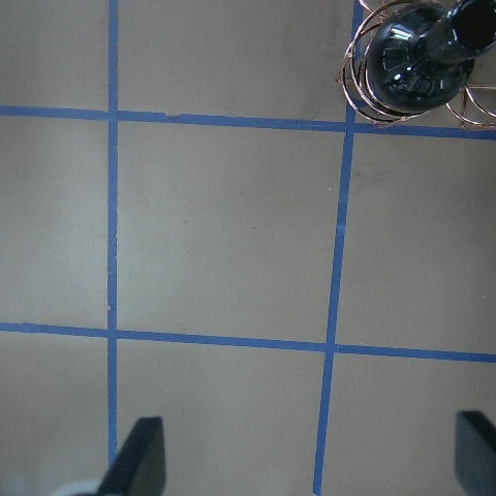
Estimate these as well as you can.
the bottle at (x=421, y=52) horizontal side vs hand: right
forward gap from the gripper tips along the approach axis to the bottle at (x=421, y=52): 6 inches
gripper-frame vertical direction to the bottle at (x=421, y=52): up
